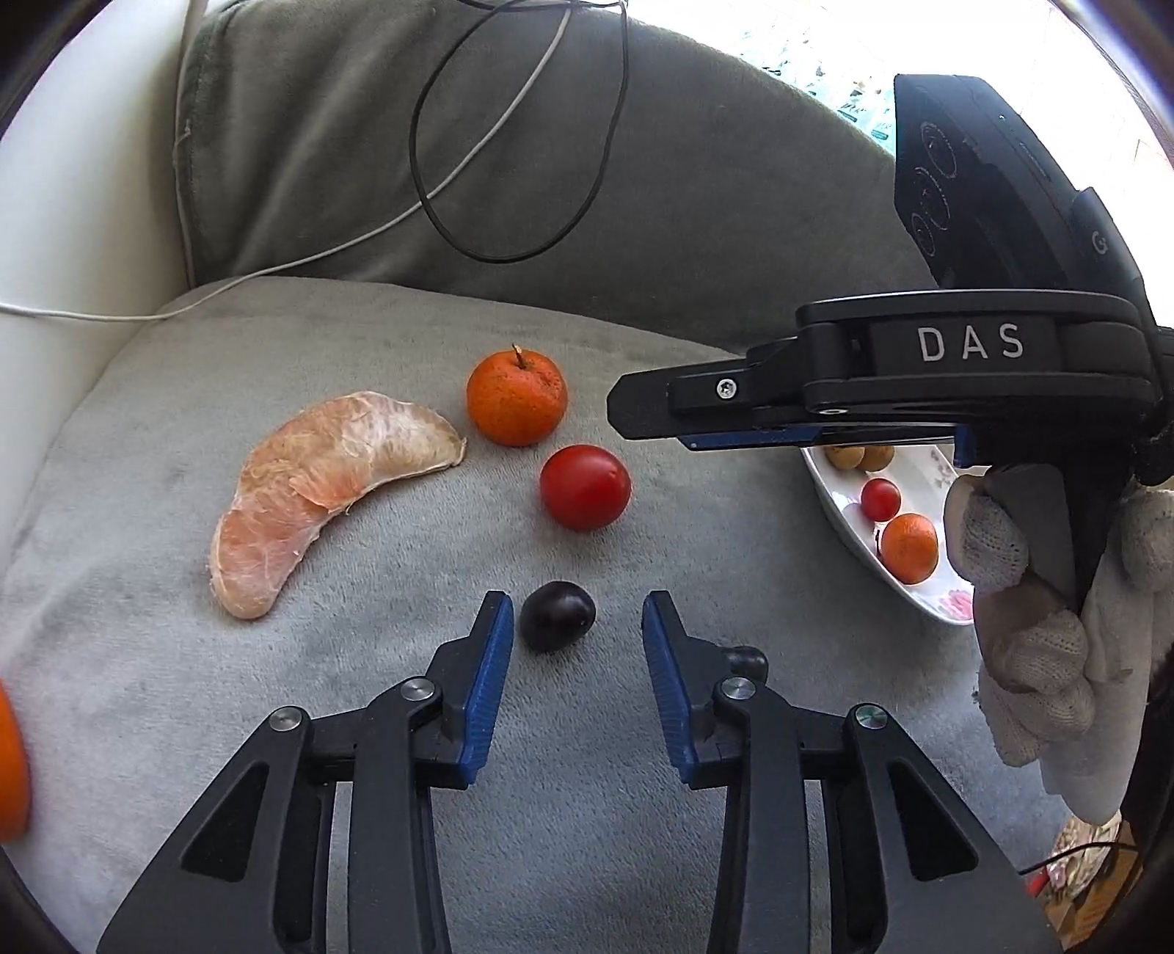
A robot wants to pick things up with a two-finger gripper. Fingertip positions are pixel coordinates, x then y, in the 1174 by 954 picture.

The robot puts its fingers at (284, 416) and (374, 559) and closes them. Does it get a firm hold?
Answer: Yes

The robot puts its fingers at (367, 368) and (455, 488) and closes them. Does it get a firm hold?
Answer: No

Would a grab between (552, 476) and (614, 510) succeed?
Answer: No

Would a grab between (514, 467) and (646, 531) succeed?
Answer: Yes

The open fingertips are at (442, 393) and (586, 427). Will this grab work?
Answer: Yes

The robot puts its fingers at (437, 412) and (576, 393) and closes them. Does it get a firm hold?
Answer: Yes

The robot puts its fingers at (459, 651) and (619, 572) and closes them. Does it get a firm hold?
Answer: Yes

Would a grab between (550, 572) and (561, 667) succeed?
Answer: Yes

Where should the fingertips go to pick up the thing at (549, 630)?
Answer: [[495, 585], [611, 655]]

